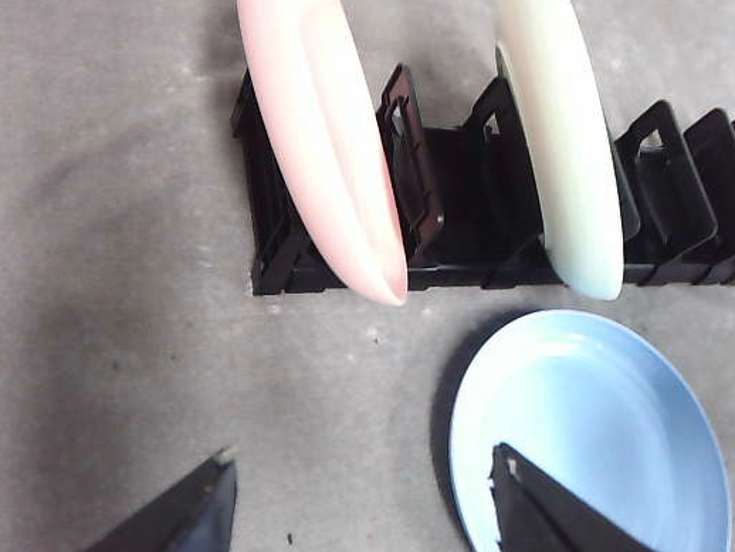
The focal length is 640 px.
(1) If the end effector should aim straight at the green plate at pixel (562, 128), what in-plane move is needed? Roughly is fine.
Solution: 0.09 m right, 0.05 m up
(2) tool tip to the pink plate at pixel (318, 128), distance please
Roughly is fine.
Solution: 0.15 m
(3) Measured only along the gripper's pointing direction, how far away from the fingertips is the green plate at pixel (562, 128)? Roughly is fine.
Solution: 0.20 m
